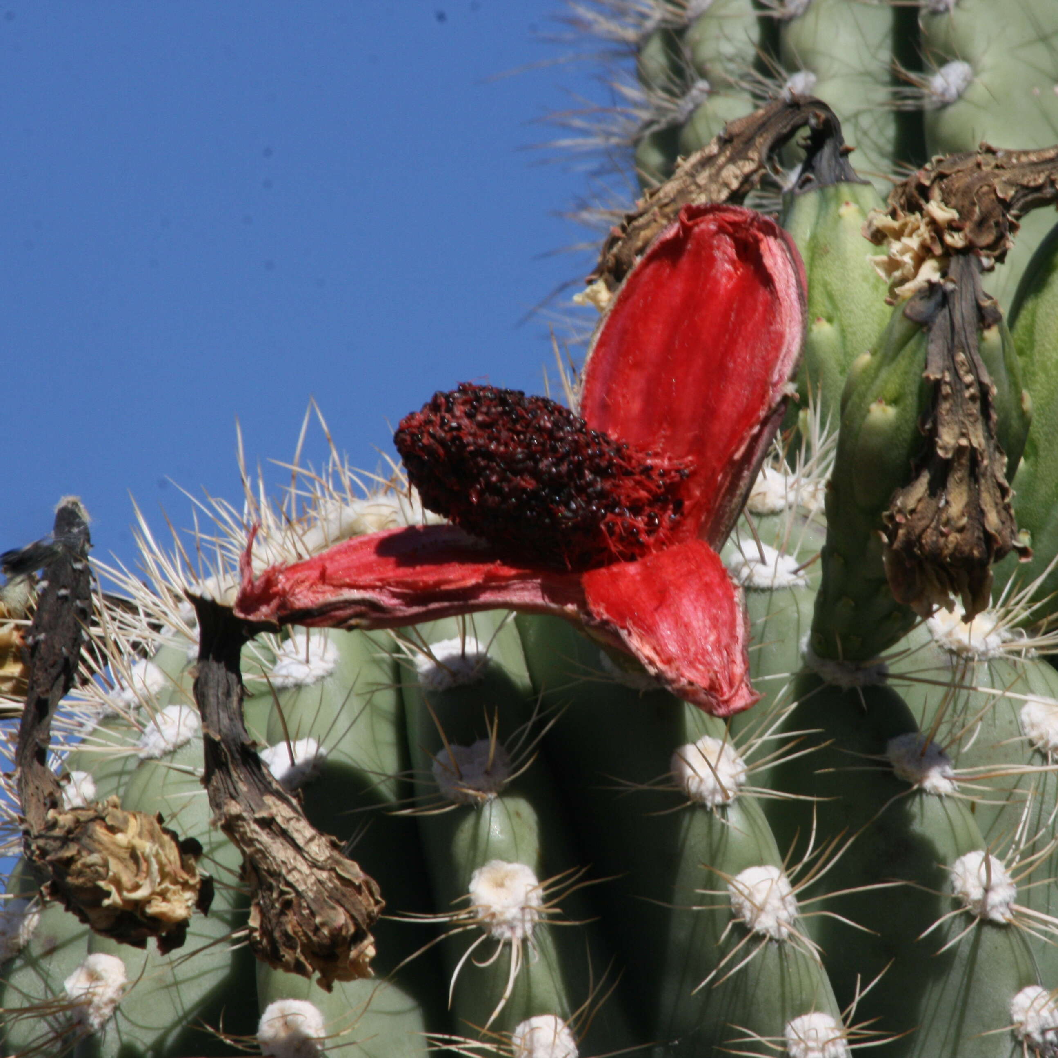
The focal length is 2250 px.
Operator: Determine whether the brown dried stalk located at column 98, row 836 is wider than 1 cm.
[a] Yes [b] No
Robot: a
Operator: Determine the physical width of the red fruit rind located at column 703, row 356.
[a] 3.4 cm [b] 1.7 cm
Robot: a
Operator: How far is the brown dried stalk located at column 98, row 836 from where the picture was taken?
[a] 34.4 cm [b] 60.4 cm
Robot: a
